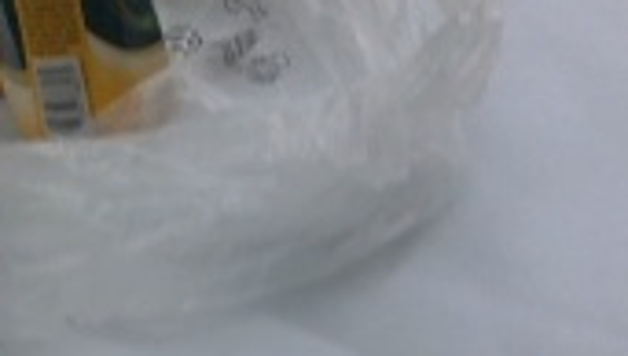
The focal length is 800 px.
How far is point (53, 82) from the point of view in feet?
0.84

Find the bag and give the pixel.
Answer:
(288, 174)

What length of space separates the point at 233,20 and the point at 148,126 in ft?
0.26

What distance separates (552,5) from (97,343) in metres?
0.24

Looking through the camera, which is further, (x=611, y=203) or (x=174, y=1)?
(x=174, y=1)

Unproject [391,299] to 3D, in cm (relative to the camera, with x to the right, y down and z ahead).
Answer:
(2.2, 3.5, 23.8)

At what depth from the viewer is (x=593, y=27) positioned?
34.1 centimetres

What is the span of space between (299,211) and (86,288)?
7.1 cm

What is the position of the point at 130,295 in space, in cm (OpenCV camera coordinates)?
(-5.6, 3.5, 23.8)

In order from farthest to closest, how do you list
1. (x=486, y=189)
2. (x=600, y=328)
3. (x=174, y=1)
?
(x=174, y=1) → (x=486, y=189) → (x=600, y=328)

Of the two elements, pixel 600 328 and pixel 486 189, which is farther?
pixel 486 189

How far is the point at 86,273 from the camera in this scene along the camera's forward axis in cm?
23.9

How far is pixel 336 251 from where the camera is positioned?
25.1cm

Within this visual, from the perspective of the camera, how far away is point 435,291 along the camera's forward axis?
239 millimetres

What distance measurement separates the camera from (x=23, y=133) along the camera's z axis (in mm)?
277

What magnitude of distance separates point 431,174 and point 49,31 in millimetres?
134

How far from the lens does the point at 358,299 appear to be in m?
0.24

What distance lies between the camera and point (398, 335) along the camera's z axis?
0.23m
